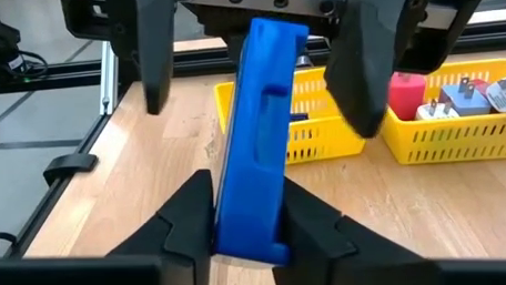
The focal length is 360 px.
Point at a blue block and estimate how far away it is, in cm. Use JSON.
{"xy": [249, 204], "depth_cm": 7.9}
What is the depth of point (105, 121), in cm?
50.7
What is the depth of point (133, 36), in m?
0.16
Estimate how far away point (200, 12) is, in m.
0.17
